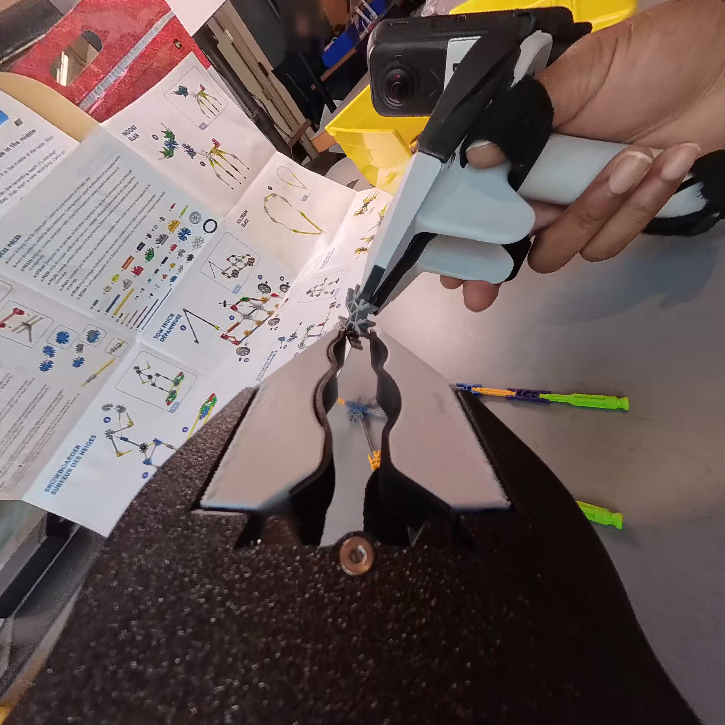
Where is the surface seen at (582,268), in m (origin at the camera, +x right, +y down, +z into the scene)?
(0.146, -0.062, 0.201)

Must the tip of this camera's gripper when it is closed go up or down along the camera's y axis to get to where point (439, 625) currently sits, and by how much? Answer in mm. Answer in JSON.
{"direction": "down", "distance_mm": 53}

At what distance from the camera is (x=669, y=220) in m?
0.146

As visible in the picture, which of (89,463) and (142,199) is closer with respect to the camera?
(89,463)

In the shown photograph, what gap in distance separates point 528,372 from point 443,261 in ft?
0.281

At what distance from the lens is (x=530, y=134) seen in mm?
124

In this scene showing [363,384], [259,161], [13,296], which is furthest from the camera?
[259,161]

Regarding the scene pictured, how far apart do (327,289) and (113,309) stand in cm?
24.1

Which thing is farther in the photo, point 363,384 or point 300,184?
point 300,184

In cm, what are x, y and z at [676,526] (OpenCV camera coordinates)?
(12.1, 6.3, 11.7)

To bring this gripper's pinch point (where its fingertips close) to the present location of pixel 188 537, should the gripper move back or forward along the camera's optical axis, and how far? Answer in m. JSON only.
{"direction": "back", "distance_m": 0.095}

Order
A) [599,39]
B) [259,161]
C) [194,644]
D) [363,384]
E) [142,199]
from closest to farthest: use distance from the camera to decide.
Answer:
[194,644] → [599,39] → [363,384] → [142,199] → [259,161]

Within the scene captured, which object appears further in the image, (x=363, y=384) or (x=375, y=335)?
(x=363, y=384)

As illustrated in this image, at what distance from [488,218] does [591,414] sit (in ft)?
0.360

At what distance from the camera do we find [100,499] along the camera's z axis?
31.7 cm

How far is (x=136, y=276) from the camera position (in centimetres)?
35.1

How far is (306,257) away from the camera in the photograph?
466 mm

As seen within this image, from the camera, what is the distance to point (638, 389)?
0.485ft

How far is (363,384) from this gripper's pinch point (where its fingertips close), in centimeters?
11.2

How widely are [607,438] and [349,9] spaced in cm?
374.4

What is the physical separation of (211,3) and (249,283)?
0.468 m

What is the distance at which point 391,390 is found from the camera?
101 mm

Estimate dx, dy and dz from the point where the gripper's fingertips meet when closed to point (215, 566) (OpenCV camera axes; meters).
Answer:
(-0.025, 0.049, -0.102)

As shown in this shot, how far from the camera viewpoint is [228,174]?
42.4 cm

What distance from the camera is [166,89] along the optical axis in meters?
0.387

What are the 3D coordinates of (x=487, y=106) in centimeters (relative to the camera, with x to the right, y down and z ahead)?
(5.3, -10.8, 12.9)

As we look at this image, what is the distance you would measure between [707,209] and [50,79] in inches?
24.39
